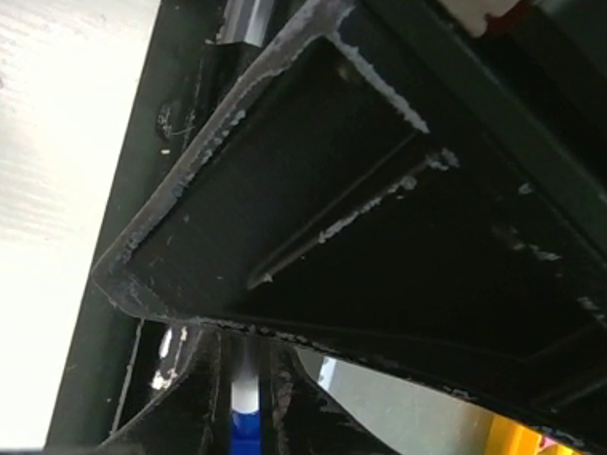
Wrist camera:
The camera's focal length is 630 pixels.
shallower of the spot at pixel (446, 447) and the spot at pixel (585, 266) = spot at pixel (585, 266)
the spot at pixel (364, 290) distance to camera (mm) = 100
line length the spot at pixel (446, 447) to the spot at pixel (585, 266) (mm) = 444
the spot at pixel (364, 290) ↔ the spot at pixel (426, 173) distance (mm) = 25
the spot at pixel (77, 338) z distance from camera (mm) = 250
